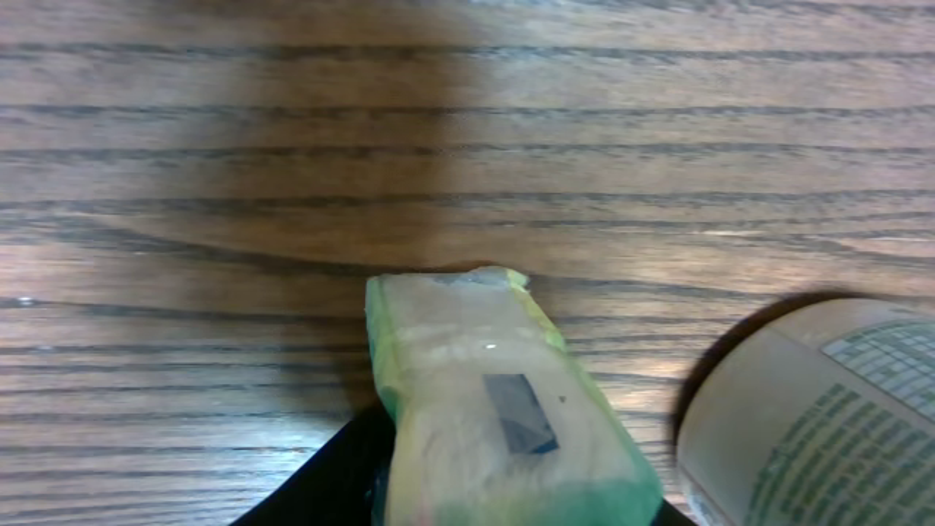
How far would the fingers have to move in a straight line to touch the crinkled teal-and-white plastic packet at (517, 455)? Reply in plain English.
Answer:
The gap from the gripper tips to the crinkled teal-and-white plastic packet at (517, 455) is around 37mm.
